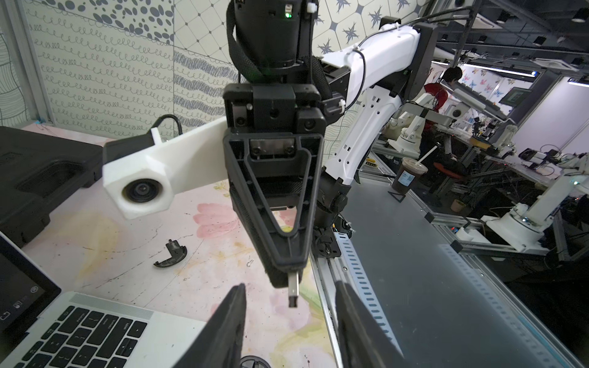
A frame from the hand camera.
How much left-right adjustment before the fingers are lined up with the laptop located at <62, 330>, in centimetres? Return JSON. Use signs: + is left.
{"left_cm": 27.6}
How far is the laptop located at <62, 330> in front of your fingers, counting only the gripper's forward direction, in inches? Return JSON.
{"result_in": 3.3}
